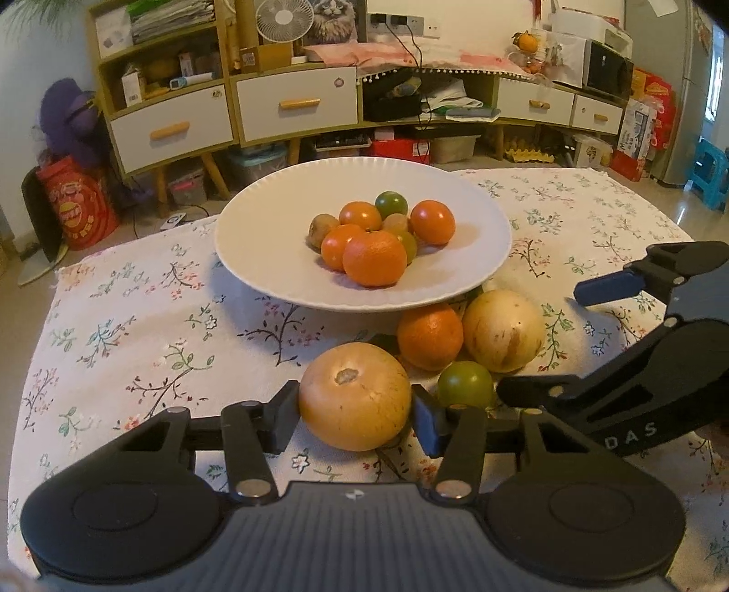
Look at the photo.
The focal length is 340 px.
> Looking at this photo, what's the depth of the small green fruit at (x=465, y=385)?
6.0 inches
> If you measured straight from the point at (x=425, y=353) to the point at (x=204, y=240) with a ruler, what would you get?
8.6 inches
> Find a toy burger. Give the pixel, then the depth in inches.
I don't see the toy burger anywhere in the frame.
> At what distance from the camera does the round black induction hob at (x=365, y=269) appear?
I'd need a view that shows the round black induction hob, and this one doesn't.
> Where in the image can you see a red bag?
(x=75, y=205)
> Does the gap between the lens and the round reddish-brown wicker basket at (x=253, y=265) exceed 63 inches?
No round reddish-brown wicker basket in view, so I can't say.
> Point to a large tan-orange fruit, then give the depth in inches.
(x=356, y=396), 5.0 inches
